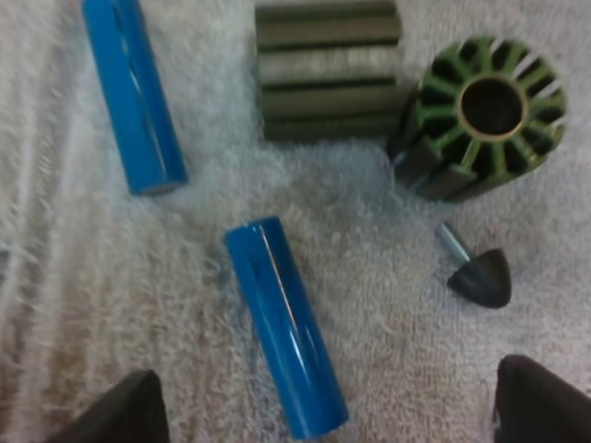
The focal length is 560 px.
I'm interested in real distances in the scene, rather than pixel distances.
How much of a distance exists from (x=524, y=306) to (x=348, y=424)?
68 mm

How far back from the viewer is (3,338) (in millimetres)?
172

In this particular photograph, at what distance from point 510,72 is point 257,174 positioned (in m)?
0.08

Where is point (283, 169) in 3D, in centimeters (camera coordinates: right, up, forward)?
(-0.8, 2.0, 18.4)

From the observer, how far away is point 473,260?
0.549ft

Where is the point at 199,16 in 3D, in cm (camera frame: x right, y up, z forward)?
(-3.6, 7.2, 18.9)

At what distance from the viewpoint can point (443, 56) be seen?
15.2 cm

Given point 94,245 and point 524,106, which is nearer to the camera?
point 524,106

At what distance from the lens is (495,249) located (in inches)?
6.66

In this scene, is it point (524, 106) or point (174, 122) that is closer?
point (524, 106)

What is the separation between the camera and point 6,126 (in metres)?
0.18

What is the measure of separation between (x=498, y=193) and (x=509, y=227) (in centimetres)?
1.2

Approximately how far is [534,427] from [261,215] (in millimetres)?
113

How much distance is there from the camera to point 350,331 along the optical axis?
178 millimetres

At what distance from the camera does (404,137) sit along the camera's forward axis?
0.17 metres

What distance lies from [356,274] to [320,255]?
0.043ft

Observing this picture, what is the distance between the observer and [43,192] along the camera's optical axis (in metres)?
0.18

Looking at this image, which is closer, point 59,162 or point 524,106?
point 524,106

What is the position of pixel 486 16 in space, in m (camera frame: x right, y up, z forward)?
(0.061, 0.074, 0.194)

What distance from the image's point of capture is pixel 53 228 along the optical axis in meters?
0.18

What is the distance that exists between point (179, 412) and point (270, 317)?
0.04 metres
